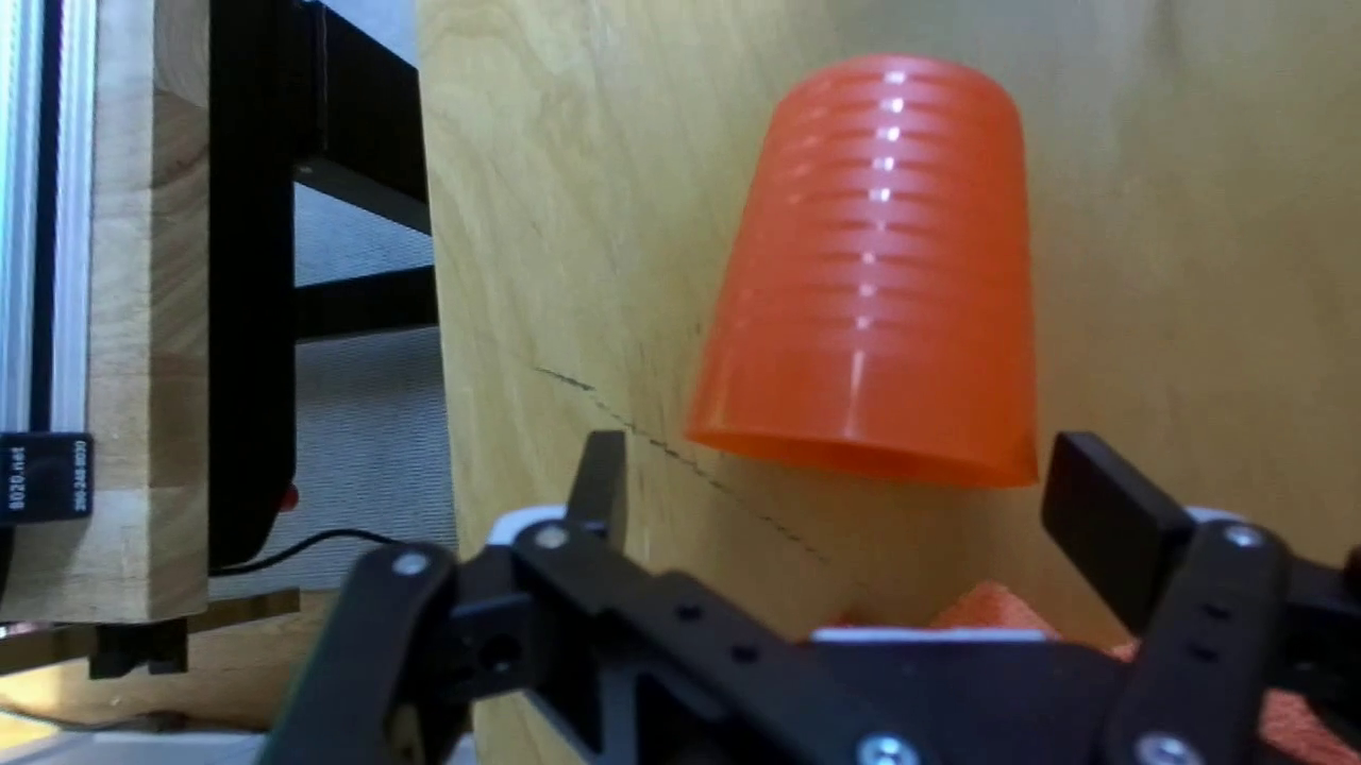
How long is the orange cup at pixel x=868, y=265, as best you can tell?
roughly 98 mm
